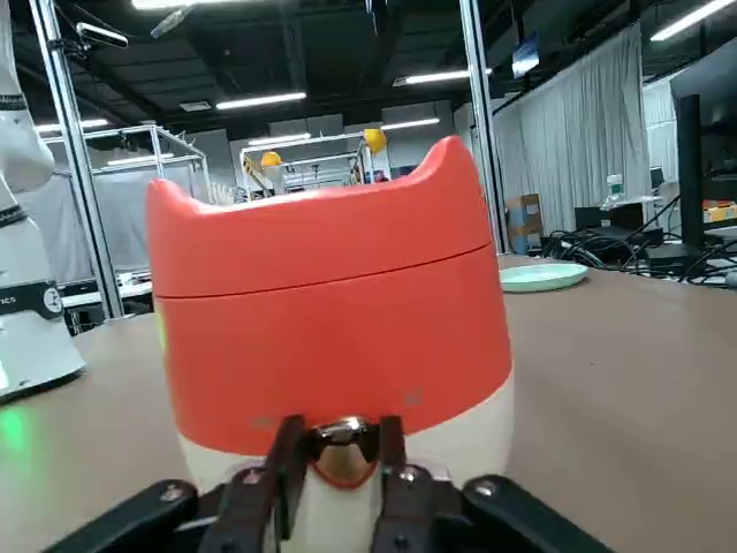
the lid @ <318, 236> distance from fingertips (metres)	0.07
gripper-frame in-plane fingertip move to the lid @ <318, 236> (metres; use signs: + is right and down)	[-0.01, -0.07]
